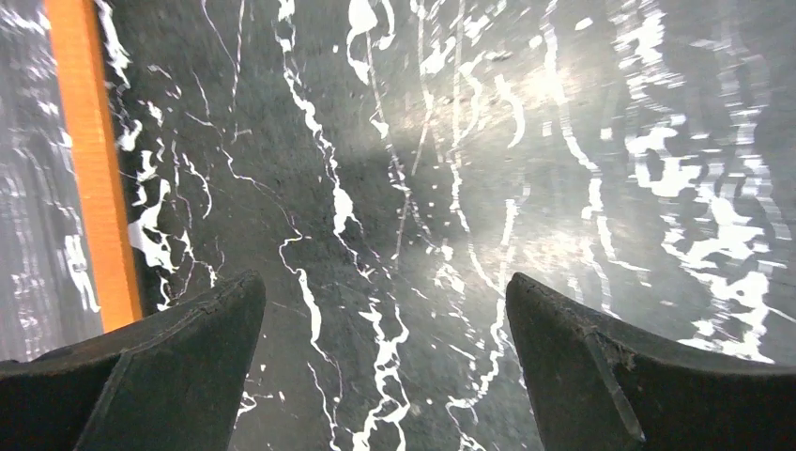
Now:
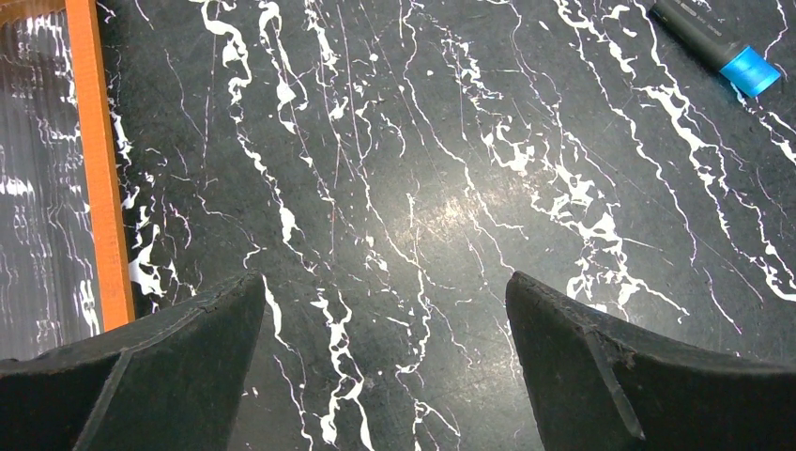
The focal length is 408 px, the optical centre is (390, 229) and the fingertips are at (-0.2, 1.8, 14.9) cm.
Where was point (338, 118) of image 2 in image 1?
[433, 73]
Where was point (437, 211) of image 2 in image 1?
[543, 231]
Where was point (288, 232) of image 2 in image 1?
[342, 222]
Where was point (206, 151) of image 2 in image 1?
[238, 87]
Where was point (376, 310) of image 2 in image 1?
[439, 335]
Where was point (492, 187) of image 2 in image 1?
[623, 212]
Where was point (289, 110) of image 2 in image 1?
[364, 45]
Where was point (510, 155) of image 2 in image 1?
[657, 173]
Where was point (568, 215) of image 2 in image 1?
[712, 267]
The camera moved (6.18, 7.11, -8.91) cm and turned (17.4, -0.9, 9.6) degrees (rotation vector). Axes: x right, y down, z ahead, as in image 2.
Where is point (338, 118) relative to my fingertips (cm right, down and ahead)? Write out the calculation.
Match in image 1: (433, 73)
Lens distortion: small
With the camera's turn undone = (433, 73) rotated by (-17.4, 0.9, -9.6) degrees = (422, 198)
Parallax in x = 422 − 338 = 84 px
Pixels from centre = 422 − 390 = 32 px
Depth = (focal length × move right − pixels from centre × move ahead) / parallax = (408 × 6.18 − 32 × (-8.91)) / 84 = (2521.44 − (-285.12)) / 84 = 2806.56 / 84 = 33.4 cm
Right of the camera = (x − centre x) × depth / focal length = (338 − 390) × 33.4 / 408 = -4.3 cm
Down from the camera = (y − centre y) × depth / focal length = (118 − 229) × 33.4 / 408 = -9.1 cm
From the fingertips = (right, down, depth) − fingertips = (-4.3, -9.1, 33.4) − (-0.2, 1.8, 14.9) = (-4.1, -10.9, 18.5) cm
Is that point where the fingertips would close? no
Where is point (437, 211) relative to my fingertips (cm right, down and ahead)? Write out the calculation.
Match in image 1: (543, 231)
Lens distortion: small
With the camera's turn undone = (543, 231) rotated by (-17.4, 0.9, -9.6) degrees = (565, 331)
Parallax in x = 565 − 437 = 128 px
Pixels from centre = 565 − 390 = 175 px
Depth = (focal length × move right − pixels from centre × move ahead) / parallax = (408 × 6.18 − 175 × (-8.91)) / 128 = (2521.44 − (-1559.25)) / 128 = 4080.69 / 128 = 31.9 cm
Right of the camera = (x − centre x) × depth / focal length = (437 − 390) × 31.9 / 408 = 3.7 cm
Down from the camera = (y − centre y) × depth / focal length = (211 − 229) × 31.9 / 408 = -1.4 cm
From the fingertips = (right, down, depth) − fingertips = (3.7, -1.4, 31.9) − (-0.2, 1.8, 14.9) = (3.9, -3.2, 17.0) cm
Is that point where the fingertips would close? no
